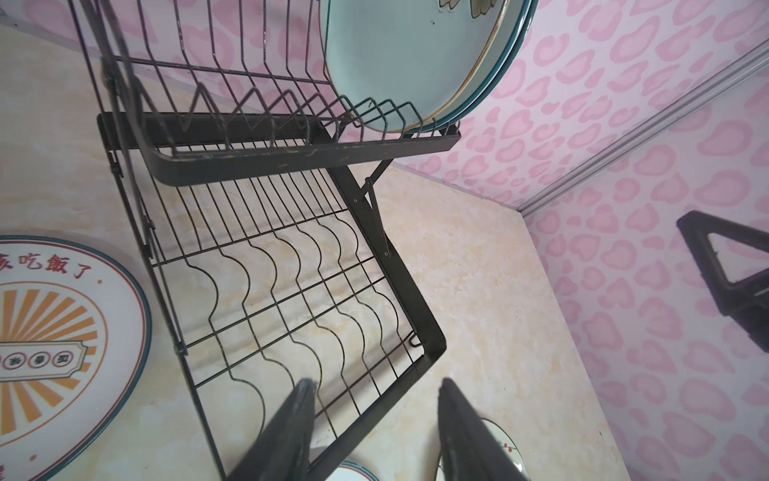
To blur out the cream floral plate near 76,329 for privacy, which half of the image should I blur, right or left?
Answer: left
With the camera held level facing north, which way from centre lies the cream floral plate near 76,329, west or east?
Answer: west
